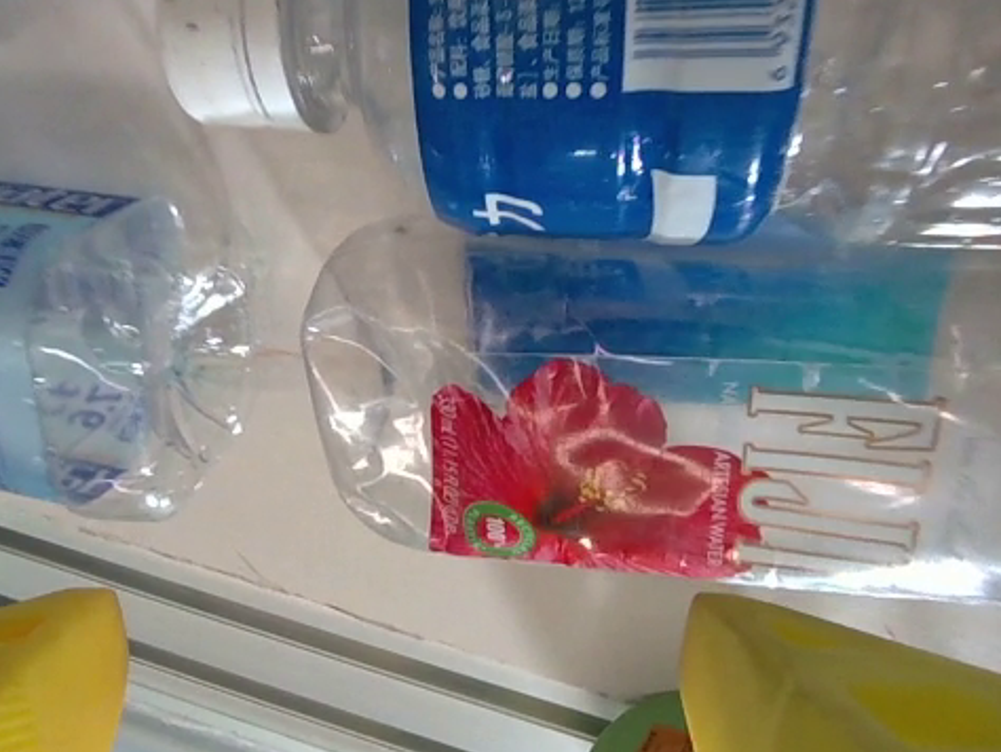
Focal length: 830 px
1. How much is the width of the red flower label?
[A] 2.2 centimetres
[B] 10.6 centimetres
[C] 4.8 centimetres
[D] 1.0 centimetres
[C] 4.8 centimetres
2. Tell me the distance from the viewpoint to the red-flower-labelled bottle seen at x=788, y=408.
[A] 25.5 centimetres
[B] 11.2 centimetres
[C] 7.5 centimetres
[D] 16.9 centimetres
[B] 11.2 centimetres
